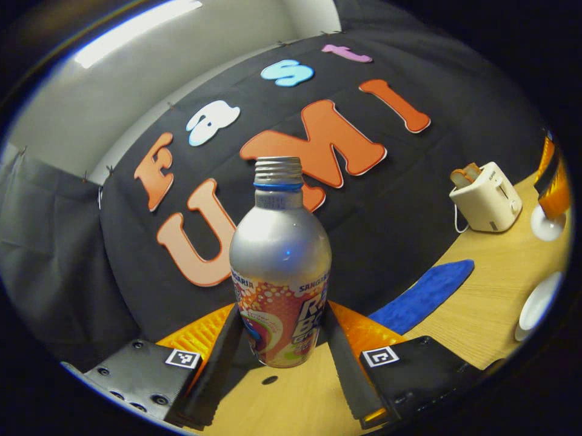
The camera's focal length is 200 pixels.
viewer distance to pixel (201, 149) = 584 millimetres.
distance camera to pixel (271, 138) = 554 millimetres.
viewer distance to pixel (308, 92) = 608 millimetres.
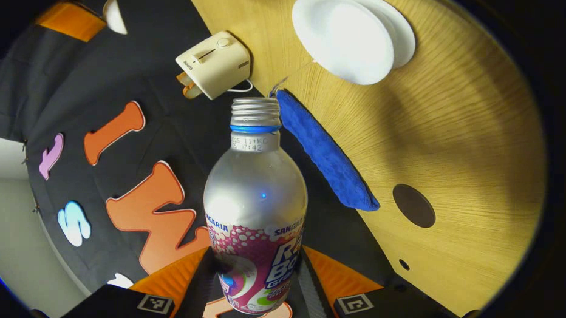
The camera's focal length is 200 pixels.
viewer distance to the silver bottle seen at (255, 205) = 84 millimetres.
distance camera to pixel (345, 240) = 512 millimetres.
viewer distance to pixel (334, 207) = 529 millimetres.
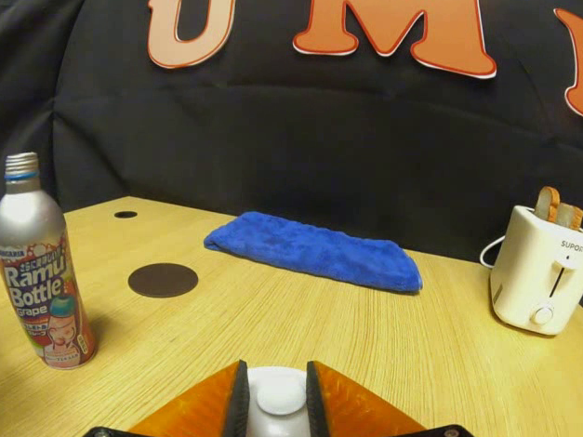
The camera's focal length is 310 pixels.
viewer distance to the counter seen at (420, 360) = 256 millimetres.
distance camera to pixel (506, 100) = 376 millimetres.
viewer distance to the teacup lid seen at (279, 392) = 117 millimetres.
